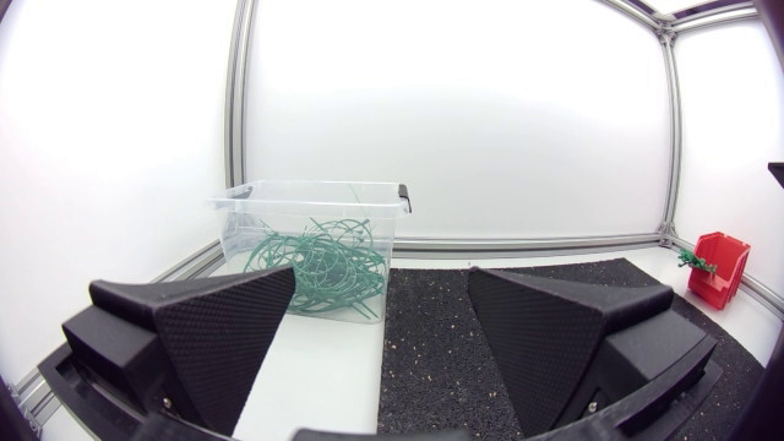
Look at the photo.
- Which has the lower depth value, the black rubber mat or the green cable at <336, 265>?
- The black rubber mat.
